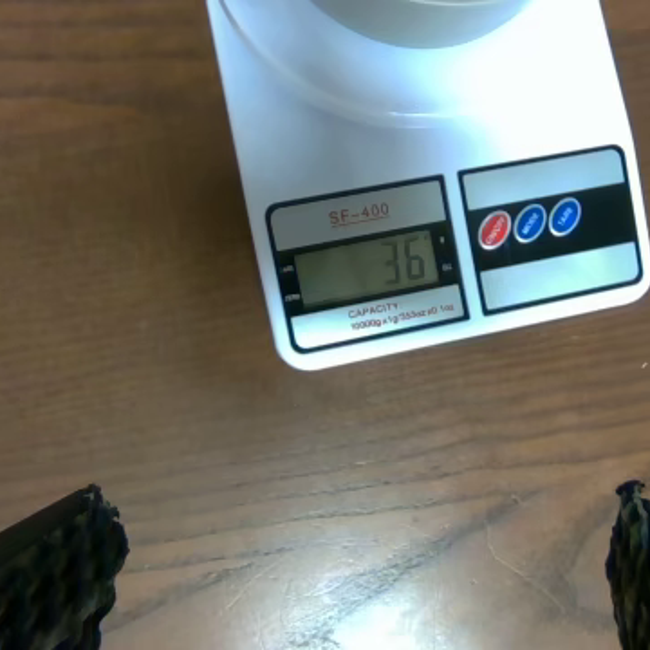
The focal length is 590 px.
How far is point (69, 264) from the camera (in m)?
0.222
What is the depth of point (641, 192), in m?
0.230
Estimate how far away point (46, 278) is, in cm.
22.1
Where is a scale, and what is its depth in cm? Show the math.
Location: (436, 159)
Opposite edges: (245, 188), (626, 113)
Size in pixels = sqrt((626 - 245)^2 + (188 - 113)^2) = 388 px
True size: about 15.0 cm
Distance from the camera = focal length * true size / size in pixels = 590 * 15.0 / 388 = 22.8 cm
